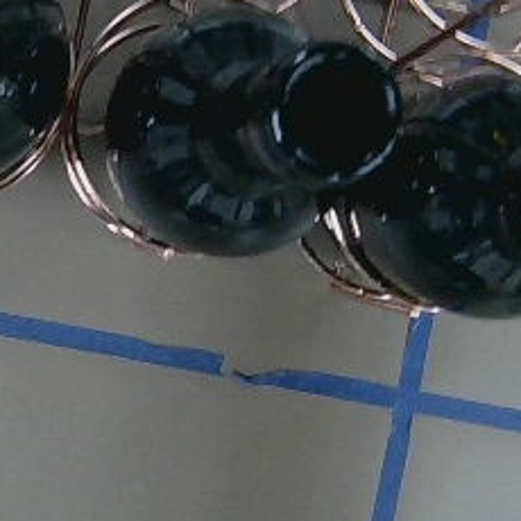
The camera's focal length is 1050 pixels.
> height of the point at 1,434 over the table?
0.0 centimeters
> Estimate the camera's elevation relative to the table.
44.9 centimeters
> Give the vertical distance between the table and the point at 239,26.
16.2 centimeters
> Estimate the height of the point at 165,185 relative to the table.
16.3 centimeters
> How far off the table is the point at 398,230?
14.9 centimeters
